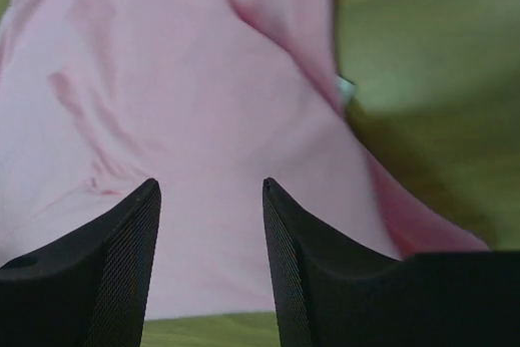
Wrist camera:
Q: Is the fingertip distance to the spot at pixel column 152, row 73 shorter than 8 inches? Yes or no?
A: yes
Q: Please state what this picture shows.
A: The picture shows a blurry view of a pink cloth spread over a greenish-brown surface, with two dark gripper fingers in the foreground.
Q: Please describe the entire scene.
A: A pale pink piece of fabric with some folds and creases lies across an olive-toned surface, and a small pale item is partly visible at its right edge. Two black gripper fingers extend into view from the lower left and lower right. The image is rather dim and blurred.
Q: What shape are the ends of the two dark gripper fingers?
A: The ends of the gripper fingers taper to narrow, slightly rounded tips.
